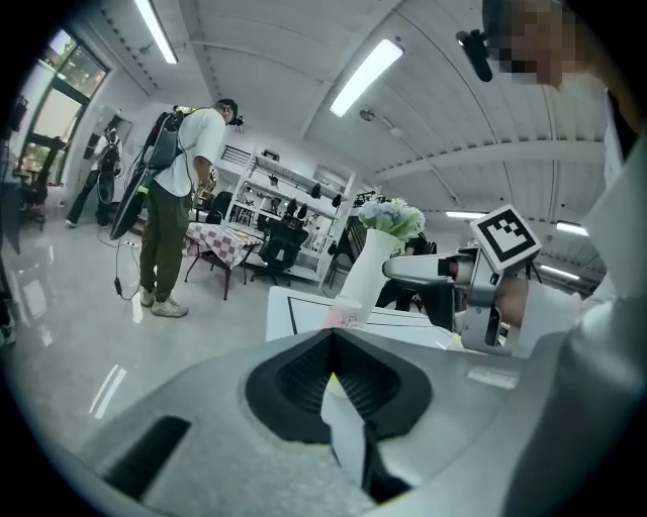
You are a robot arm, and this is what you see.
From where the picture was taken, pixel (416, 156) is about 2229mm away.
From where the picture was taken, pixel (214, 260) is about 1339mm away.
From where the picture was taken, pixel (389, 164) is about 2825mm away.
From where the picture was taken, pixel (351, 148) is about 2813mm away.
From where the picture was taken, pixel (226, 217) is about 2108mm away.
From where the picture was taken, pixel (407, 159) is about 2414mm away.
